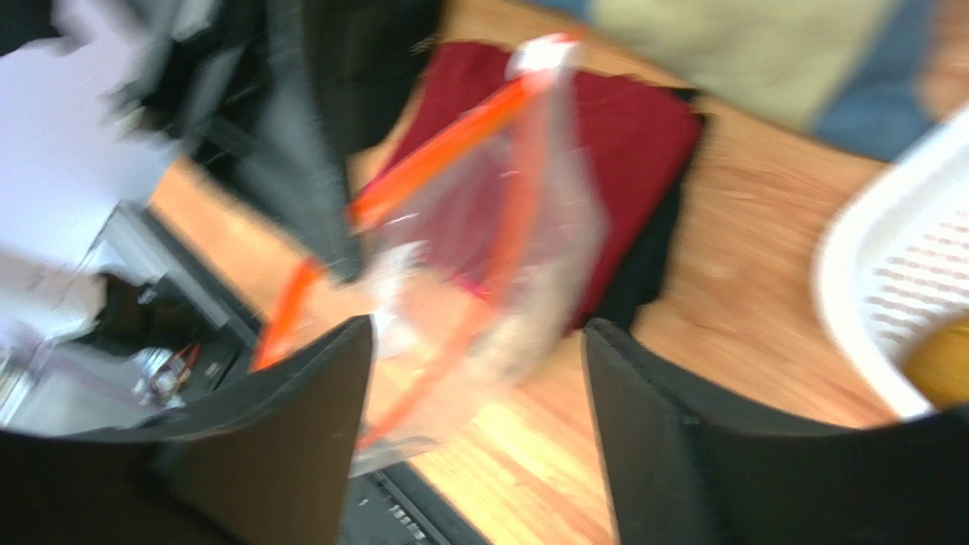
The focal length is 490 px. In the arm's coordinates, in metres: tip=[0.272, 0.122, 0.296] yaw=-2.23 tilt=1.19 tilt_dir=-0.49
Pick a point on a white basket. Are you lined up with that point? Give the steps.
White basket: pixel (893, 250)
Going straight down, the gripper lands at: (616, 379)
Offset right in the image ≈ 0.198 m
Offset up in the image ≈ 0.081 m
Image right, in the arm's axes = (cos(yaw), sin(yaw)) = (cos(-2.23), sin(-2.23)) = (-0.612, -0.790)
Image up, in the arm's axes = (-sin(yaw), cos(yaw)) = (0.790, -0.612)
Move = offset right × image right + offset up × image up = 0.198 × (-0.612, -0.790) + 0.081 × (0.790, -0.612) = (-0.057, -0.206) m
Target = tip + move = (0.272, 0.122) + (-0.057, -0.206) = (0.215, -0.084) m
Length of the move = √((-0.057)² + (-0.206)²) = 0.214 m
Lined up (within 0.02 m)? 0.214 ≥ 0.02, so no
